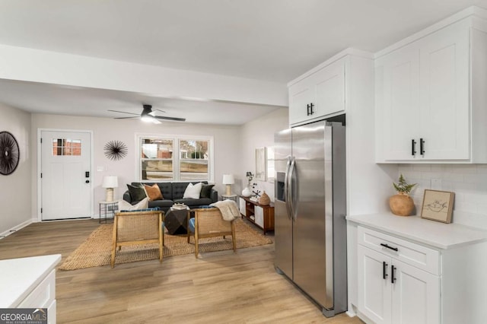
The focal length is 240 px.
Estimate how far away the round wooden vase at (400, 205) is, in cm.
224.0
